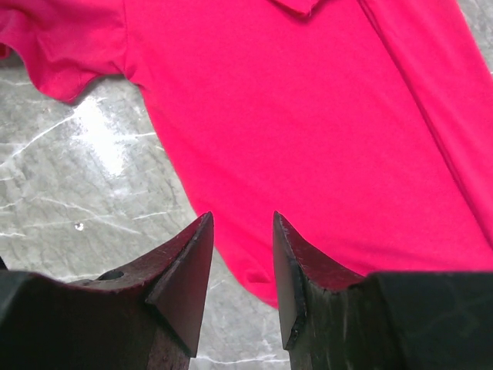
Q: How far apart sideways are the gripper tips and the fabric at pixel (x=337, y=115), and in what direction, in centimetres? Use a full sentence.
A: Lining my fingers up with the fabric at pixel (x=337, y=115) takes a sideways move of 8.9 centimetres right.
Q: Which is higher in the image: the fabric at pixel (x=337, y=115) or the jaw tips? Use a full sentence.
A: The fabric at pixel (x=337, y=115) is higher in the image.
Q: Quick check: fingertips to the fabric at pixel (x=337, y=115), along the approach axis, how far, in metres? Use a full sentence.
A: The fingertips would draw even with the fabric at pixel (x=337, y=115) after a forward move of 0.164 metres.
